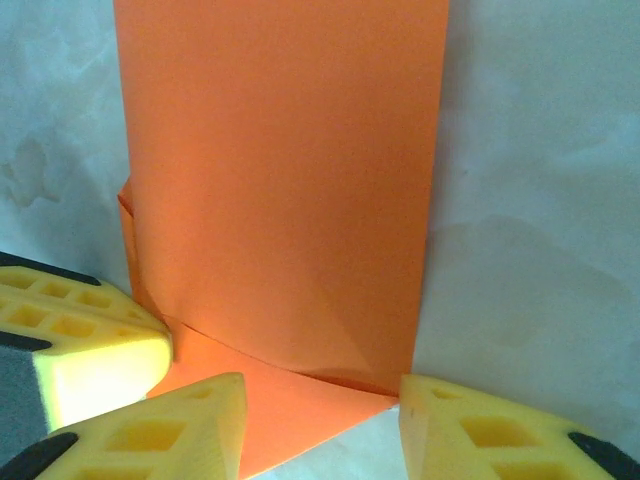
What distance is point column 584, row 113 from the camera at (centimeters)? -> 6.5 cm.
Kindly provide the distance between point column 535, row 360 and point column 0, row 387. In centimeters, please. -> 12.6 cm.
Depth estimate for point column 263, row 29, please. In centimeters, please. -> 9.0 cm.
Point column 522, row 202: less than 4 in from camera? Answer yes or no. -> Yes.
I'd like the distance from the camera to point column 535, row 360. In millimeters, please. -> 77 mm.
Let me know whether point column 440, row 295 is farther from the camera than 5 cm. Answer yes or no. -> Yes.
